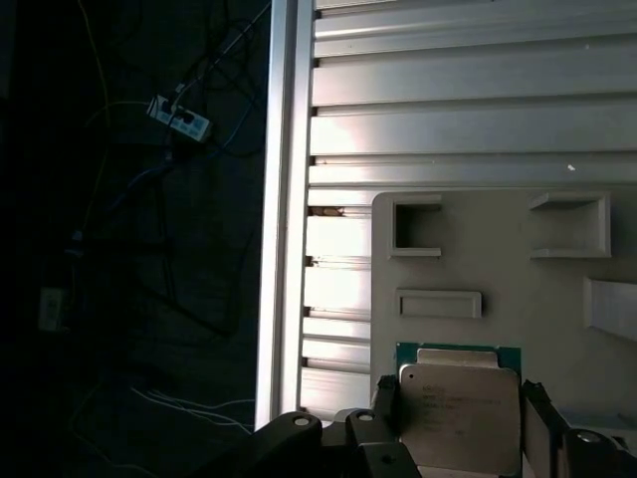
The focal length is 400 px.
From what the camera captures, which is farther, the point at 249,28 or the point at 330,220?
the point at 249,28

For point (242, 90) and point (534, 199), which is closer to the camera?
point (534, 199)

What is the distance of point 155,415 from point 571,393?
55.13 inches

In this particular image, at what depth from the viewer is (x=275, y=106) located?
1.006ft

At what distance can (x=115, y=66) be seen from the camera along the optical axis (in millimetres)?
1467

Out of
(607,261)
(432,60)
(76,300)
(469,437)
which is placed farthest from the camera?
(76,300)

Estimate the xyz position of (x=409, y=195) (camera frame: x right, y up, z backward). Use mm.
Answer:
(64, 35, -270)

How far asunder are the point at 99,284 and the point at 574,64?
1.558m

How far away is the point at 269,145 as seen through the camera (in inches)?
12.17

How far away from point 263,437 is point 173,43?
5.157 ft

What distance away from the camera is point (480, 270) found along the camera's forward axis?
26.4 centimetres

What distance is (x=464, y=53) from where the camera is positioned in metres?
0.280

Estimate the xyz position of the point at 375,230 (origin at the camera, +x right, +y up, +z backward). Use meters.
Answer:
(0.043, 0.012, -0.288)

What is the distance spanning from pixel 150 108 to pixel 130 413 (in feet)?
3.569

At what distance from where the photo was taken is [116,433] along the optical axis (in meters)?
1.395

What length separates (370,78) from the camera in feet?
0.986

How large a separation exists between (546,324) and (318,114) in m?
0.221

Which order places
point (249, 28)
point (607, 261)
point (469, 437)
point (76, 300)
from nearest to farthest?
point (469, 437), point (607, 261), point (249, 28), point (76, 300)

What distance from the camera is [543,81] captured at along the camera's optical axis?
261 millimetres

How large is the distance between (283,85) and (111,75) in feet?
4.851

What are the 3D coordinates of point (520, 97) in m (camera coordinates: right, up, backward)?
(0.138, 0.102, -0.266)

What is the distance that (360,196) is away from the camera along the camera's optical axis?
299 mm

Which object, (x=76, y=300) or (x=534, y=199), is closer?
(x=534, y=199)
